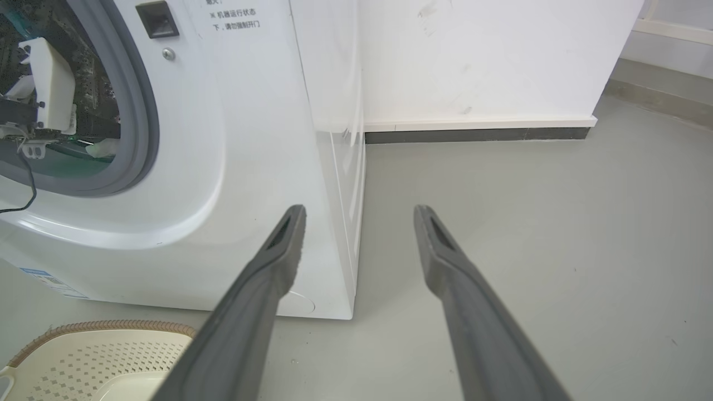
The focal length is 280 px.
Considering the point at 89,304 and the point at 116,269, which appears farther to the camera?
the point at 89,304

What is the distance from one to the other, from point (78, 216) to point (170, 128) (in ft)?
0.832

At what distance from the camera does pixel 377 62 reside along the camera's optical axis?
753mm

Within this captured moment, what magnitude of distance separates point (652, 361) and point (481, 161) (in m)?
0.555

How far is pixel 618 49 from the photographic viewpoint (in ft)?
2.108

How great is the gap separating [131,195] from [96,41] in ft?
0.614

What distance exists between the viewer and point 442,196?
0.719 metres

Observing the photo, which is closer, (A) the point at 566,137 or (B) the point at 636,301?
(B) the point at 636,301

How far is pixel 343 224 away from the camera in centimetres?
36.2

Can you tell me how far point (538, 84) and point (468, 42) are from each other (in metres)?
0.238

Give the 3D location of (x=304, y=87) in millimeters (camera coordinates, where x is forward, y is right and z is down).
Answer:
(196, -36, -79)

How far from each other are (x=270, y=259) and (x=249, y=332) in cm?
2.3

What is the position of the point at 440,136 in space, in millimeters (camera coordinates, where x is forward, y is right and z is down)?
(880, 278, -198)

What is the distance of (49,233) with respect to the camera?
0.366m

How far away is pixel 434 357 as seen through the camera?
1.483 ft

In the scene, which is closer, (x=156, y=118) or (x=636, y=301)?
(x=156, y=118)

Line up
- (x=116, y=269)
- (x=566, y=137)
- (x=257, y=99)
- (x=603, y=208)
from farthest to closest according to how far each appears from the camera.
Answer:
(x=566, y=137), (x=603, y=208), (x=116, y=269), (x=257, y=99)

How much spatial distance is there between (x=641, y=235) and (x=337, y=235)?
28.02 inches

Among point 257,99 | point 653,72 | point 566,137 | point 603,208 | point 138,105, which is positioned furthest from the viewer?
point 653,72

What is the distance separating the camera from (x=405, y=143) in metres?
0.908

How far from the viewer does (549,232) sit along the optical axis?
0.611 meters

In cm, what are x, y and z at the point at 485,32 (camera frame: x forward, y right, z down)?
(66.4, 32.4, -41.0)

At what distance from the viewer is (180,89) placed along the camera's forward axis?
22.1cm
